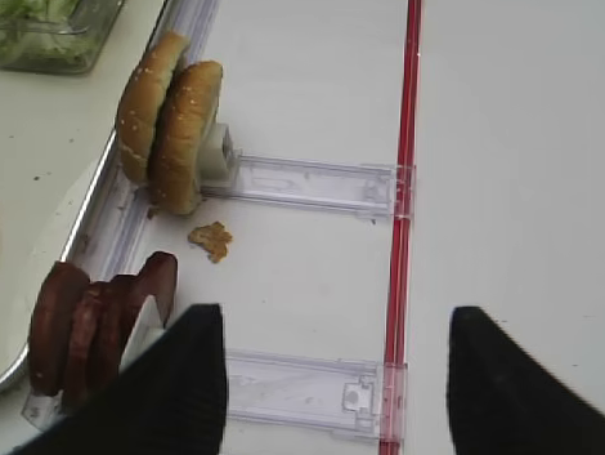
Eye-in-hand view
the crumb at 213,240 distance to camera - 384 mm
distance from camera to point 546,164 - 408 mm
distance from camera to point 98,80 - 452 mm
